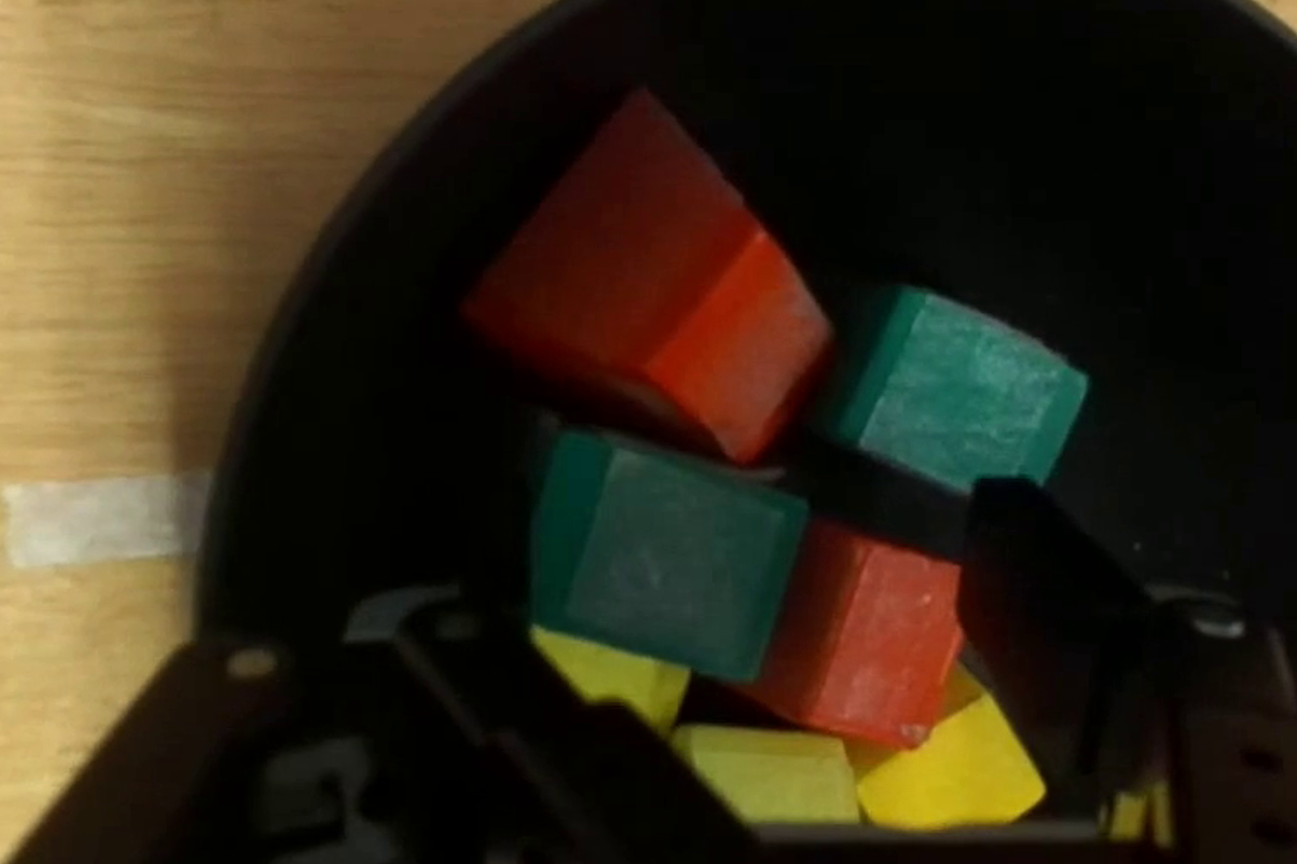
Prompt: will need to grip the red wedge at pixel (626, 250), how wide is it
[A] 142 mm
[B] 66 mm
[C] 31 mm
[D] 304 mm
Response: [C] 31 mm

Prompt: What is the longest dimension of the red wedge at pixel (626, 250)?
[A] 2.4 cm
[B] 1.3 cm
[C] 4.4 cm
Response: [C] 4.4 cm

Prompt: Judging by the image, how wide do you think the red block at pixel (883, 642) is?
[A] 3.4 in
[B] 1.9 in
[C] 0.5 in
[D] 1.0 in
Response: [D] 1.0 in

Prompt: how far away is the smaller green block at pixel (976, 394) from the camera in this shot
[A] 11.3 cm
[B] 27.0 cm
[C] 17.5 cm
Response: [C] 17.5 cm

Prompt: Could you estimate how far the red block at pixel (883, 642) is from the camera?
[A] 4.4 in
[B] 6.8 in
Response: [B] 6.8 in

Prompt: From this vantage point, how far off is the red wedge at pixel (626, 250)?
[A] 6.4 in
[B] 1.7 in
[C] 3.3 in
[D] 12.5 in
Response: [A] 6.4 in

